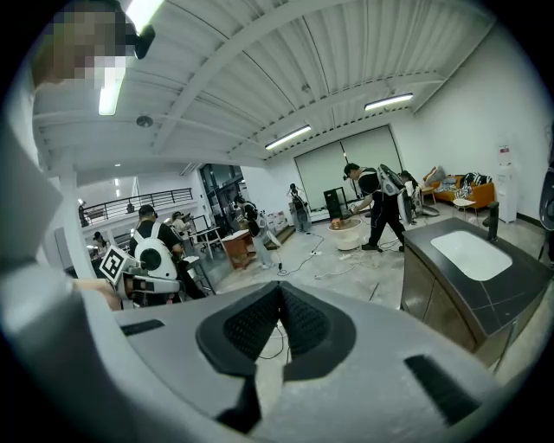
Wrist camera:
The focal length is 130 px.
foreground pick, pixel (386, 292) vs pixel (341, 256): Pixel (386, 292).
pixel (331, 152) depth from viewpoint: 4.17 m.
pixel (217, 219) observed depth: 4.55 m.
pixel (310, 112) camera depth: 2.23 m.
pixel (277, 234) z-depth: 4.35 m.
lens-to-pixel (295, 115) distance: 2.37 m.
